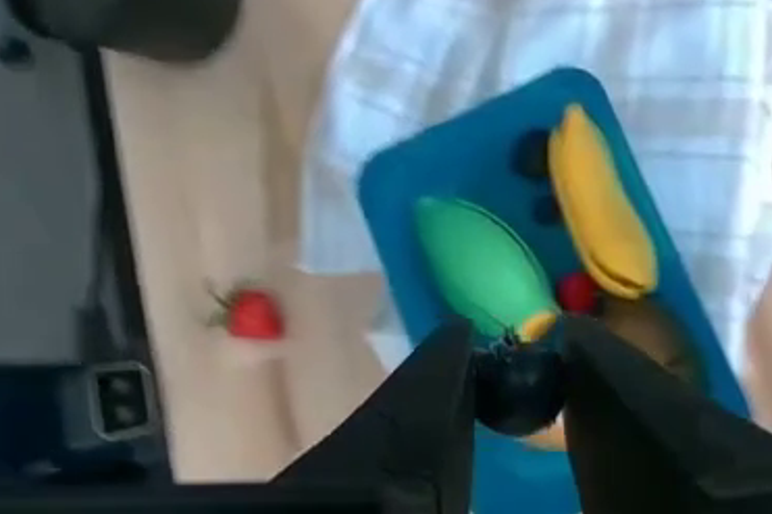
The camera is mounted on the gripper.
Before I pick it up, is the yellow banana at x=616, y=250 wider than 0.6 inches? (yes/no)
yes

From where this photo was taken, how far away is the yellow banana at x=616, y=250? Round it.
13 inches

